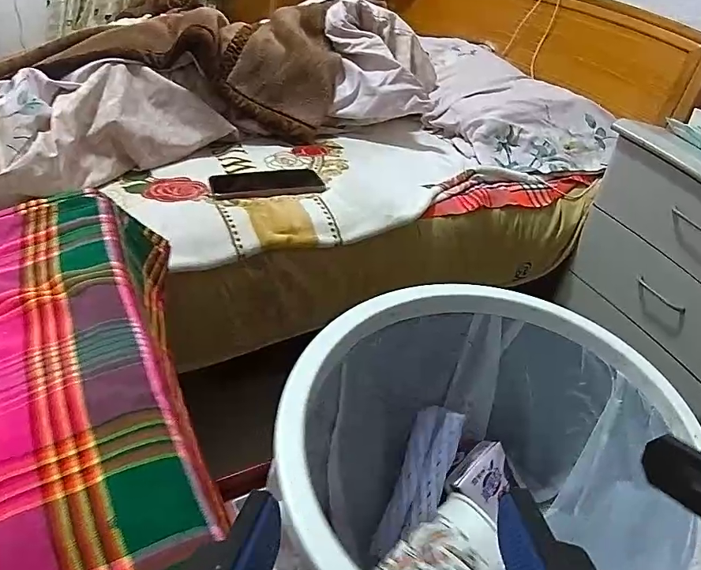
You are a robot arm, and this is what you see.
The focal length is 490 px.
Give the depth of the plaid-covered table located at [24, 401] relative to the camera.
Answer:
Estimated at 20.0 centimetres.
Work out which of the phone and the surface at [588, 356] is closer to the camera.
Answer:
That would be the surface at [588, 356].
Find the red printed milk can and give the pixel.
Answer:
The camera can't see the red printed milk can from here.
Work out whether the surface at [87, 93] or the surface at [67, 497] is the more distant one.
Answer:
The surface at [87, 93] is deeper.
Could you check which is nearer to the camera, the white trash bin located at [395, 338] or the surface at [578, 234]?
Answer:
The white trash bin located at [395, 338] is closest.
